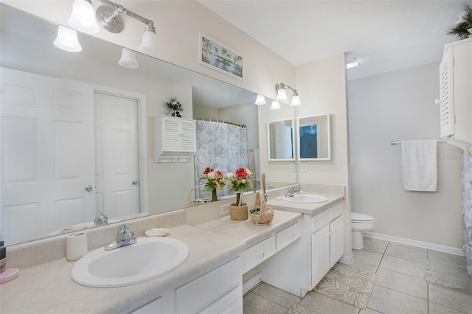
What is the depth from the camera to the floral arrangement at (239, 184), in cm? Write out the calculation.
Edge pixels: (228, 172), (241, 205)
Real size across the line of sight ~ 27.9 cm
Size in pixels = sqrt((241 - 228)**2 + (205 - 172)**2) = 35 px
Focal length ~ 220 px
Depth = focal length * real size / size in pixels = 220 * 27.9 / 35 = 175.4 cm
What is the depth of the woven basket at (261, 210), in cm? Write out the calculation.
Edge pixels: (260, 191), (260, 224)
Real size across the line of sight ~ 23.6 cm
Size in pixels = 224 - 191 = 33 px
Depth = focal length * real size / size in pixels = 220 * 23.6 / 33 = 157.3 cm
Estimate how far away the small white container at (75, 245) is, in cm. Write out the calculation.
Edge pixels: (76, 233), (76, 260)
Real size across the line of sight ~ 12.6 cm
Size in pixels = 260 - 233 = 27 px
Depth = focal length * real size / size in pixels = 220 * 12.6 / 27 = 102.7 cm
